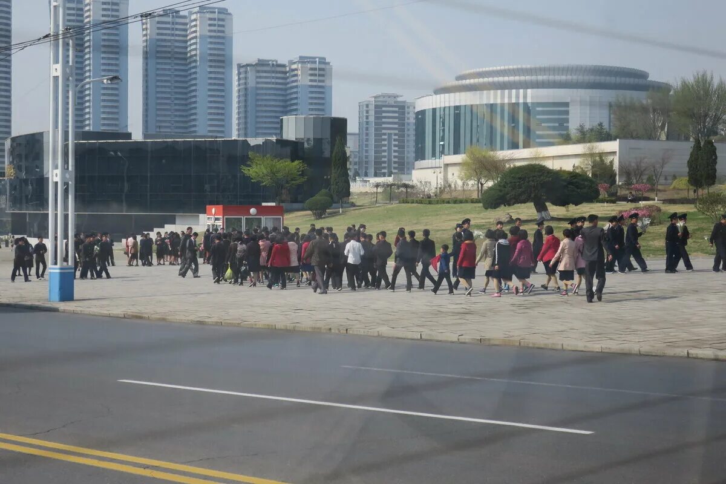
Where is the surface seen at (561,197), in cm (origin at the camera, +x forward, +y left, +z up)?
(4859, -1135, 254)

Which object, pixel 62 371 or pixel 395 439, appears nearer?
pixel 395 439

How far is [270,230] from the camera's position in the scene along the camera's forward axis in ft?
110

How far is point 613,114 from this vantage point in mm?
14102

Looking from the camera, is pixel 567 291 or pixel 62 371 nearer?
pixel 62 371

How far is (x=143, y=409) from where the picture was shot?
321 inches

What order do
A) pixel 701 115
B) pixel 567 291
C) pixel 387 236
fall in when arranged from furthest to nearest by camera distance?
pixel 387 236 → pixel 701 115 → pixel 567 291

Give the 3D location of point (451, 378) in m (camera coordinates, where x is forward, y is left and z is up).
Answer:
(10.23, -1.06, -1.64)

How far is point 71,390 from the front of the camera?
918cm

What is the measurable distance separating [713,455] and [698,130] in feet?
120

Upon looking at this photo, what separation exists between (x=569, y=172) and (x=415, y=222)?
13.3m

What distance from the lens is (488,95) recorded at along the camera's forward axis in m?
15.3

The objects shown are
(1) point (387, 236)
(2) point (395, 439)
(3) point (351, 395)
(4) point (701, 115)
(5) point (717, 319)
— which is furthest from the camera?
(1) point (387, 236)

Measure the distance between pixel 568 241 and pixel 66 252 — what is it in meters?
19.7

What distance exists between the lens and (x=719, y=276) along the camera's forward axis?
2538 cm

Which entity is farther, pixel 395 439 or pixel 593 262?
pixel 593 262

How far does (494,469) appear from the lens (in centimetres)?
602

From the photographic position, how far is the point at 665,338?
1345 cm

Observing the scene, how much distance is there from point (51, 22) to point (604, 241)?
16.2 m

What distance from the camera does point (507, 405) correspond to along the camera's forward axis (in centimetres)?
849

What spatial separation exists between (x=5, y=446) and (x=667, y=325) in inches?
462

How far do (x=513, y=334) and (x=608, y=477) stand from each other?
27.4 feet

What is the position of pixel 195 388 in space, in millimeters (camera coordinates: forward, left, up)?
(9352, 1845, -1613)
